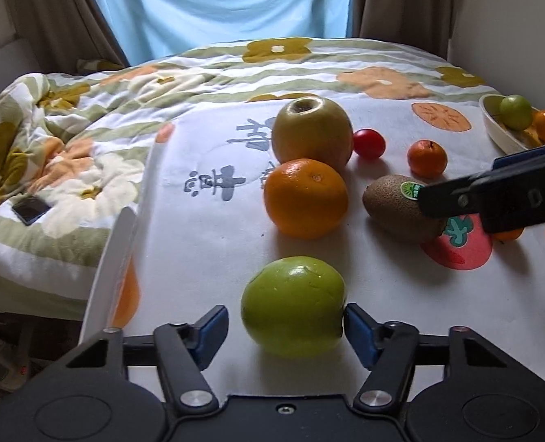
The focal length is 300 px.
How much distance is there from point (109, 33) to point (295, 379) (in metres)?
1.731

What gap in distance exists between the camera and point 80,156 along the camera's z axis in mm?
719

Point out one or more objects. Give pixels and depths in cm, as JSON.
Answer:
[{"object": "quilt", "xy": [250, 69], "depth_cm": 96.5}]

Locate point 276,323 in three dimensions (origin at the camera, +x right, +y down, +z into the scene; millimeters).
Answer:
(2, 44, 125)

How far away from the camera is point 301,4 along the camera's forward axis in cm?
128.7

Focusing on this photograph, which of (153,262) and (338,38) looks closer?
(153,262)

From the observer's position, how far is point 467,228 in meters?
0.214

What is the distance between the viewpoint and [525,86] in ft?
2.602

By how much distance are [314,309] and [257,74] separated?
957mm

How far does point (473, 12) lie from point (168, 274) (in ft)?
5.294

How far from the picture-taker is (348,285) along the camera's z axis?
0.189m

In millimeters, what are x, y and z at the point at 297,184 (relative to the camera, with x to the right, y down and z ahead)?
(16, -23, 191)

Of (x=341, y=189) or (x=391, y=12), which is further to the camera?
(x=391, y=12)

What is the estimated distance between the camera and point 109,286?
0.165m

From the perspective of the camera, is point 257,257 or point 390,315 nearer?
point 390,315

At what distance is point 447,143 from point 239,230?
0.832ft

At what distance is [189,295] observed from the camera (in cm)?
19.1

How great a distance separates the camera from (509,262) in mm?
188
